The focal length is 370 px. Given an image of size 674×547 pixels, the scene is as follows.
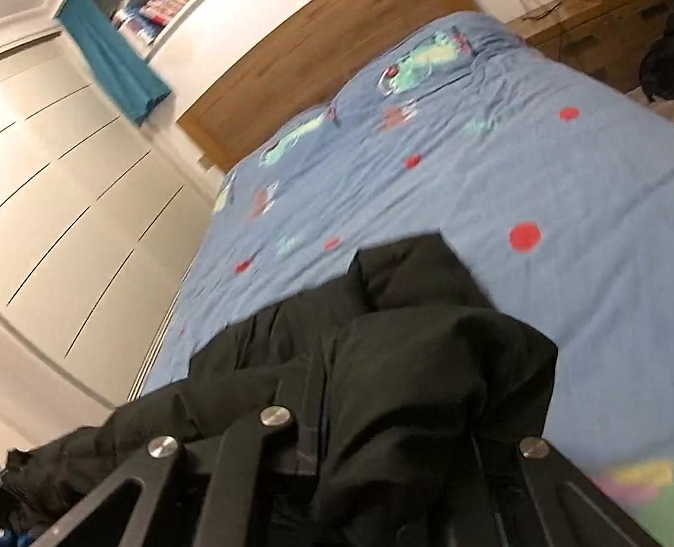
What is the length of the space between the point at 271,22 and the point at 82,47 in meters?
1.184

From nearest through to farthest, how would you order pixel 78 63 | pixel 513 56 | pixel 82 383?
pixel 513 56
pixel 82 383
pixel 78 63

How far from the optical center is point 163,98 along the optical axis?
169.3cm

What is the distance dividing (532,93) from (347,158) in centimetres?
55.3

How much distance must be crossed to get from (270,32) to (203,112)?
1.869ft

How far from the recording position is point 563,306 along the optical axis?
33.5cm

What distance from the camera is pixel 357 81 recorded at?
1256 millimetres

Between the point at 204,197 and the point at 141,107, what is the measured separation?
27.62 inches

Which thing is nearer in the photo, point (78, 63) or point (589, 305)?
point (589, 305)

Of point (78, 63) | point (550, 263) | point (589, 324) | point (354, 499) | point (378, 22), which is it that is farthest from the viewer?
point (78, 63)

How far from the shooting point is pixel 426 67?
106.0 centimetres

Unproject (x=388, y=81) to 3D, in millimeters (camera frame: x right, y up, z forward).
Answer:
(179, 674, 1149)

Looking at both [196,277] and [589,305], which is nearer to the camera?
[589,305]

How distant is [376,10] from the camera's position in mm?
1296

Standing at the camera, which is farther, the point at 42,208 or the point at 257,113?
the point at 257,113

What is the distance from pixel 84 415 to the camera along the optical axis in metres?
1.042

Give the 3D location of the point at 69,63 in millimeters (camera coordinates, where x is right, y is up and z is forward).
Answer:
(-1618, 1202, 1463)

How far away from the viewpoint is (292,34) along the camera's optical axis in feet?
4.648

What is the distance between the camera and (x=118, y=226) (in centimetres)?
150.0

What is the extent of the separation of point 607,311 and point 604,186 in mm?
198

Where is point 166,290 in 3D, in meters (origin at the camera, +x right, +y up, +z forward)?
(-0.815, -0.090, 1.613)

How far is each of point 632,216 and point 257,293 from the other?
2.439ft

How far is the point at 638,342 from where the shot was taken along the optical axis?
249 millimetres
